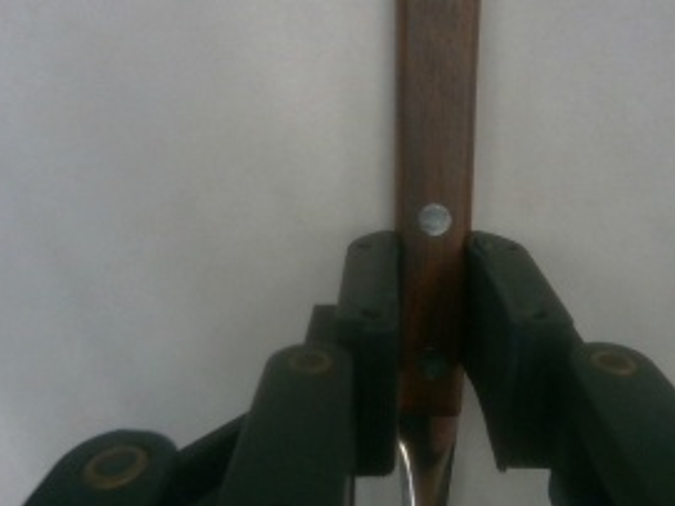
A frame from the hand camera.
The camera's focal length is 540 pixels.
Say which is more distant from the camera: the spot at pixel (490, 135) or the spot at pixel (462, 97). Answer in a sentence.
Of the spot at pixel (490, 135) and the spot at pixel (462, 97), the camera is farther from the spot at pixel (490, 135).

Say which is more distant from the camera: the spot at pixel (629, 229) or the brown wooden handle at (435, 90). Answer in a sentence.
Of the spot at pixel (629, 229) and the brown wooden handle at (435, 90), the camera is farther from the spot at pixel (629, 229).

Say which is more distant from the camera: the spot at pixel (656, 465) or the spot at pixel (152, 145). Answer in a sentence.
Of the spot at pixel (656, 465) and the spot at pixel (152, 145), the camera is farther from the spot at pixel (152, 145).

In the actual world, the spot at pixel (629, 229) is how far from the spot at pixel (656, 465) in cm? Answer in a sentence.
The spot at pixel (629, 229) and the spot at pixel (656, 465) sit about 6.9 centimeters from each other.

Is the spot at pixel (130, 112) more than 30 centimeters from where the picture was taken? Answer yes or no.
No

